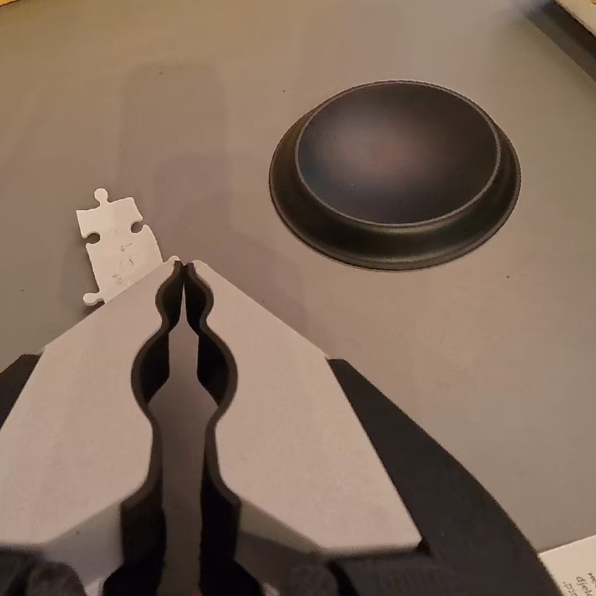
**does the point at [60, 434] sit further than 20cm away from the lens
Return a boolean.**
false

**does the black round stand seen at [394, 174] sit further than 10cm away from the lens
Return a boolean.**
true

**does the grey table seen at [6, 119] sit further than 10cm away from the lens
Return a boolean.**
true

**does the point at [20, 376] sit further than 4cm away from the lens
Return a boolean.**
true

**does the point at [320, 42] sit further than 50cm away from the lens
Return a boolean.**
false

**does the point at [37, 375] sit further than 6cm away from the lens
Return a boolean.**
true

